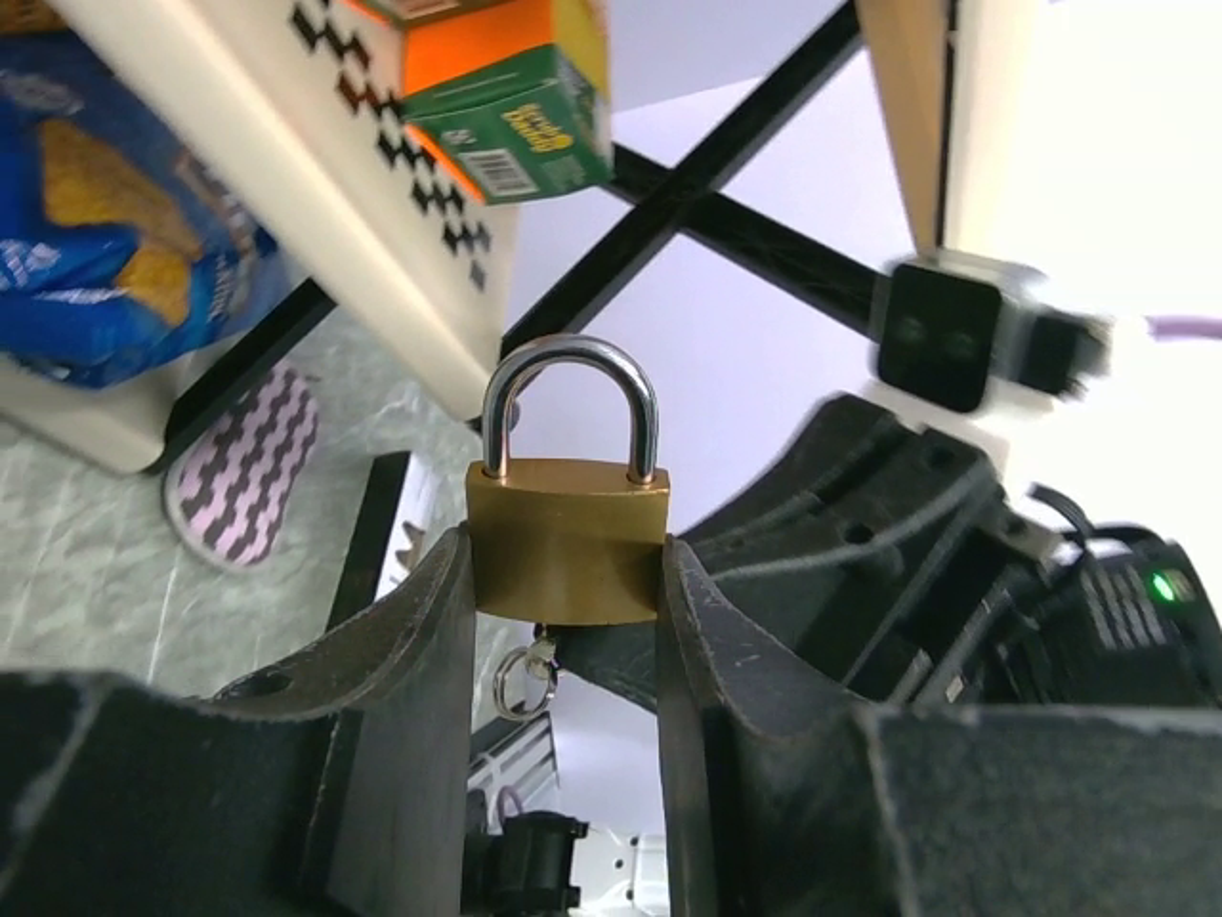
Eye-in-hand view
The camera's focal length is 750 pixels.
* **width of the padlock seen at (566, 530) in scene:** 4 centimeters.
